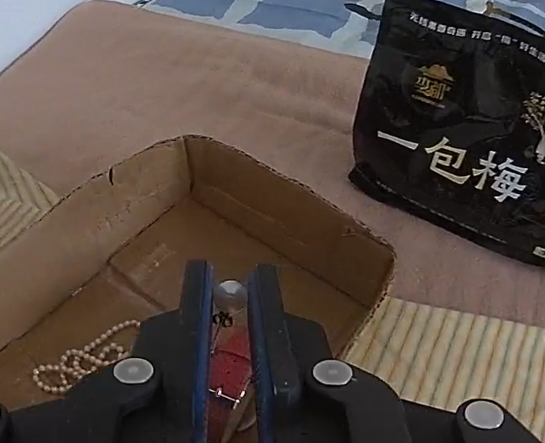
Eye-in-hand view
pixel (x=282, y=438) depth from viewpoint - 77 mm
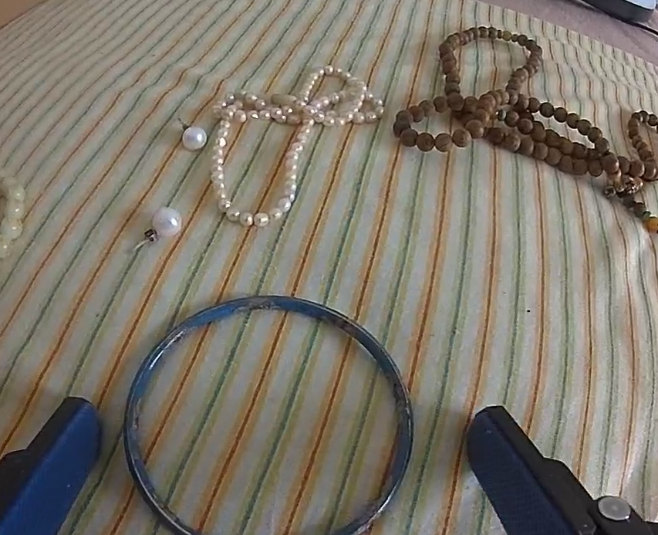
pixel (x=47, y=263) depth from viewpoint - 126 mm
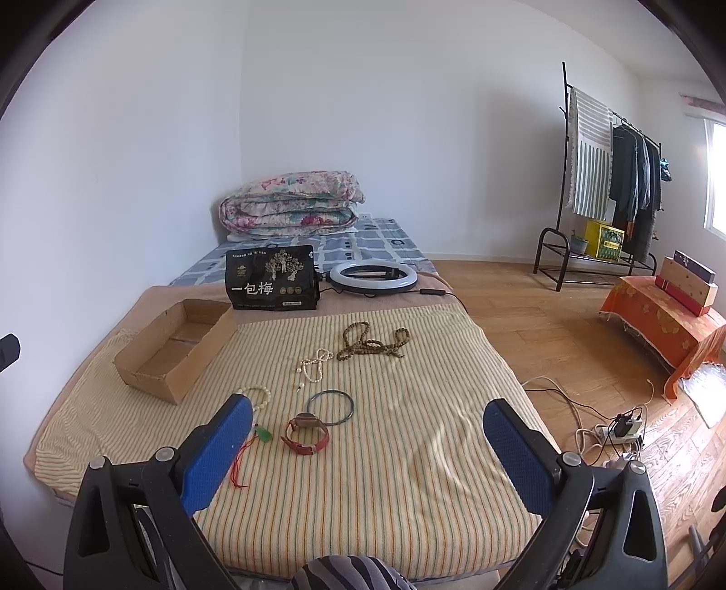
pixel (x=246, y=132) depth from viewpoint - 1447 mm
